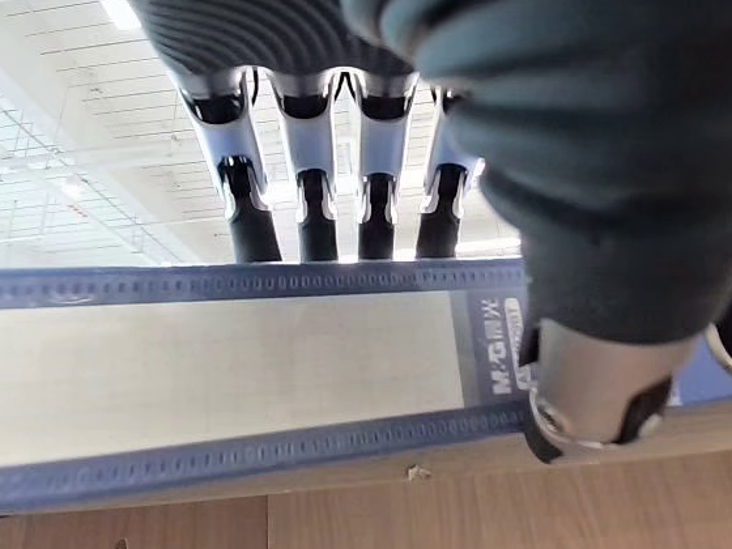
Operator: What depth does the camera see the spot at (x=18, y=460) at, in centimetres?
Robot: ~7.5 cm.
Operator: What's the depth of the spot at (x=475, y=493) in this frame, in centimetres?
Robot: ~38.0 cm.
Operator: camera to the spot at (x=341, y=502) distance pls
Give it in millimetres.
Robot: ~384 mm.
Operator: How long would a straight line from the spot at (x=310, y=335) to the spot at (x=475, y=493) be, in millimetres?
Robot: ~363 mm.
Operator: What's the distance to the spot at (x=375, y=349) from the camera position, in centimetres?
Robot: ~9.9 cm.
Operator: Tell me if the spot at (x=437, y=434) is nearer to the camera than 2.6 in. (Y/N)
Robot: N.
